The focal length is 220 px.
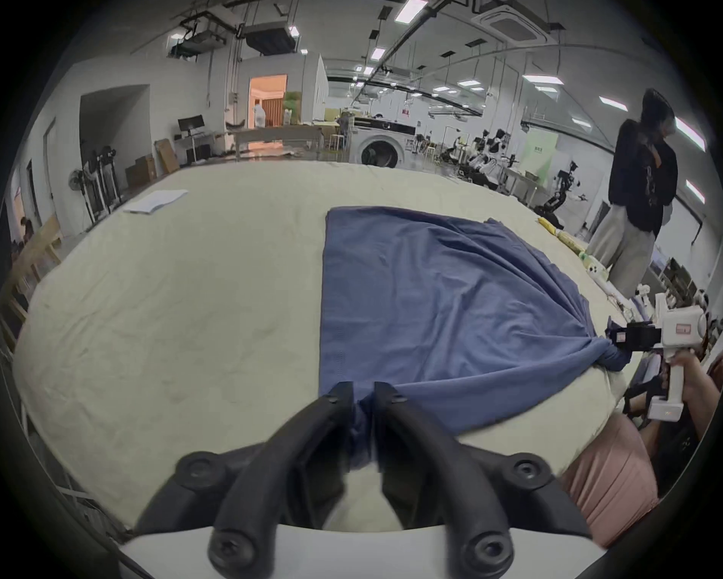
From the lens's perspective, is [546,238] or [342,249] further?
[546,238]

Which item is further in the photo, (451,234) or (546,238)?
(546,238)

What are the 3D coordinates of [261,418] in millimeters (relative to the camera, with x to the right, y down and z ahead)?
(-75, 98, 133)

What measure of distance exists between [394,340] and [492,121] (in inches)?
306.87

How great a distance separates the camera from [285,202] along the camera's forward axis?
427mm

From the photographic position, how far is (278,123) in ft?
4.50

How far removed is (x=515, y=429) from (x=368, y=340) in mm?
181

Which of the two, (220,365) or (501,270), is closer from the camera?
(220,365)

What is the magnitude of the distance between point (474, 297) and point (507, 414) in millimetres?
178

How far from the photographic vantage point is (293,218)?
1.218ft

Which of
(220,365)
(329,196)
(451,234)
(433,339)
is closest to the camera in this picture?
(220,365)

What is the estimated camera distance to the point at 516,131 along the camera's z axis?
444.1 cm

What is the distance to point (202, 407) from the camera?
4.89 inches

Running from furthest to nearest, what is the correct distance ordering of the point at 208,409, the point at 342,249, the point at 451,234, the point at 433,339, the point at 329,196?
the point at 329,196 > the point at 451,234 > the point at 342,249 > the point at 433,339 > the point at 208,409

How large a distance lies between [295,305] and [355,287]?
73 mm

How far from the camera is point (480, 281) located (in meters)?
0.30

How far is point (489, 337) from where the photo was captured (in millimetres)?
226

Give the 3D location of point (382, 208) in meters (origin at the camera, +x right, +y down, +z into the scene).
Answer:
(0.043, -0.164, 0.415)

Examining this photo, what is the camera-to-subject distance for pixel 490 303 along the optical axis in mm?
270

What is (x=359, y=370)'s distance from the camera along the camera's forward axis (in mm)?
179

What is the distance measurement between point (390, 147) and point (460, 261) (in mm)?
1926

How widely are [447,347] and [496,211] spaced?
70.3cm

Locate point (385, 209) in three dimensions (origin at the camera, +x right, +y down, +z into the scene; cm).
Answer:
(4.9, -16.1, 41.5)
